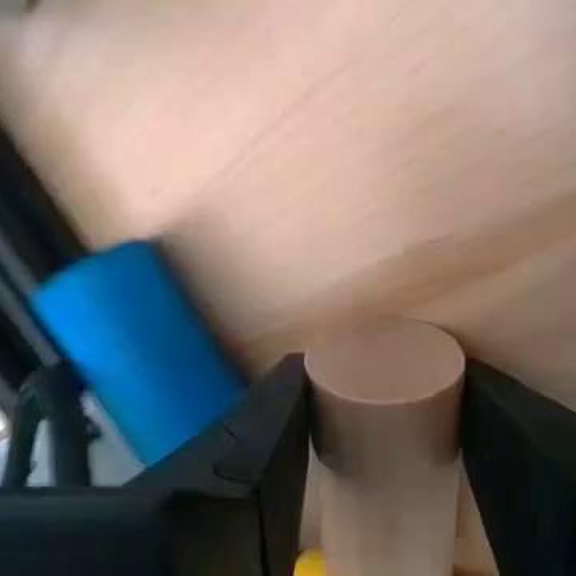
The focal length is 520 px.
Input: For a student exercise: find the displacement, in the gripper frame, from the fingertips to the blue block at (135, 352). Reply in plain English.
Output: Move 53 mm to the left, 4 mm up and 6 mm forward.
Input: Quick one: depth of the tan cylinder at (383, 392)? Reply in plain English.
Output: Looks like 87 mm.
